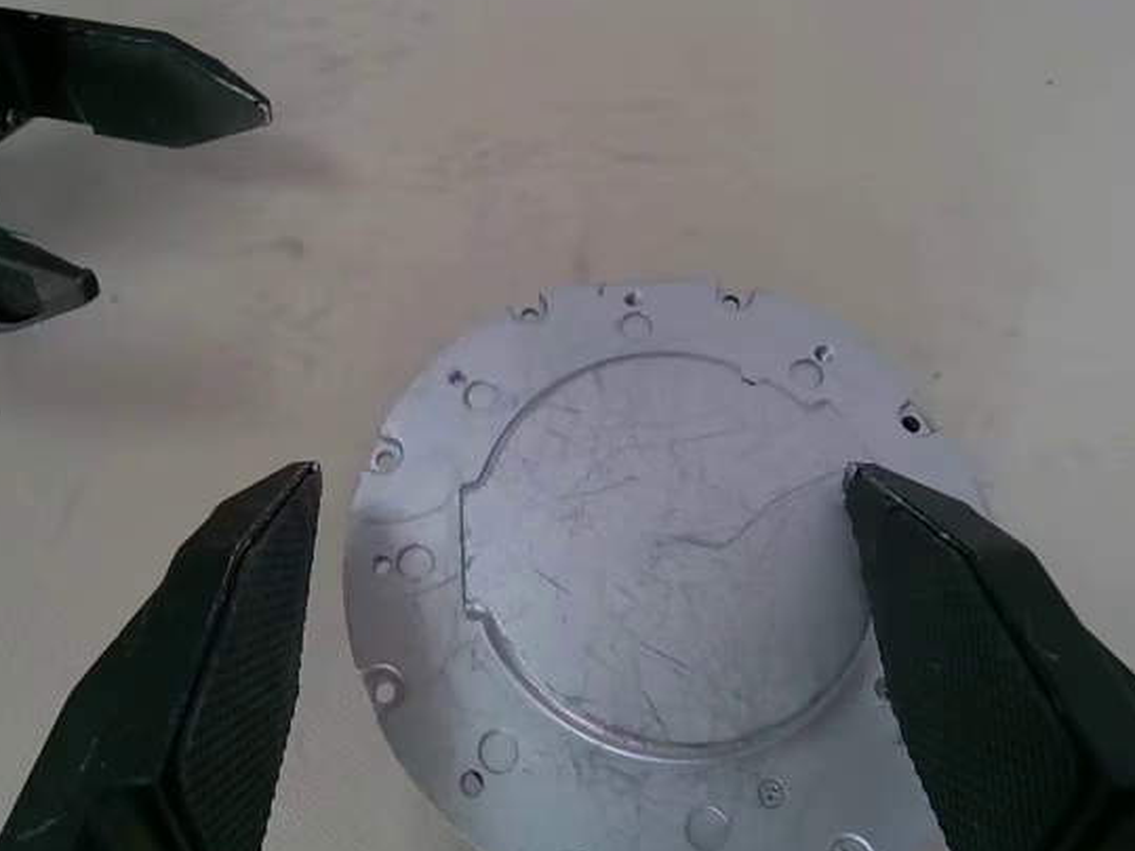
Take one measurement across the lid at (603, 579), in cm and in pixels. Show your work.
Physical size ≈ 6.2 cm
Opposite edges: (344, 579), (860, 579)
Size in the image = 860 - 344 = 516 px
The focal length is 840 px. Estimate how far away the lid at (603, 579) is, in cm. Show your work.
Depth = focal length · physical size / size in the image = 840 · 6.2 / 516 = 10.1 cm
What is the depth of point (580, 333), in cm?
11.5
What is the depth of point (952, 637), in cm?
7.8
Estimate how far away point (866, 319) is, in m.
0.175
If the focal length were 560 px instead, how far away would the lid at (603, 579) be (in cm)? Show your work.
Depth = focal length · physical size / size in the image = 560 · 6.2 / 516 = 6.7 cm
